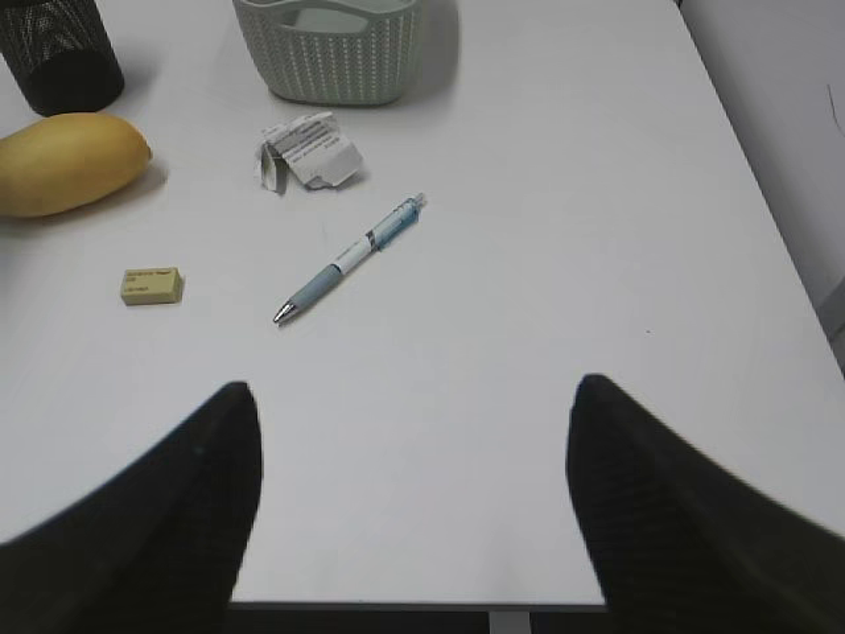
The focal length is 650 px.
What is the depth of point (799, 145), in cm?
49.5
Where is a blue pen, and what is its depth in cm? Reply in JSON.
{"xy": [350, 258], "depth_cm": 42.4}
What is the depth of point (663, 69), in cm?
57.6
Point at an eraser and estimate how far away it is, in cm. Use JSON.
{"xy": [152, 285], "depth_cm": 40.3}
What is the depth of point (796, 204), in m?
0.476
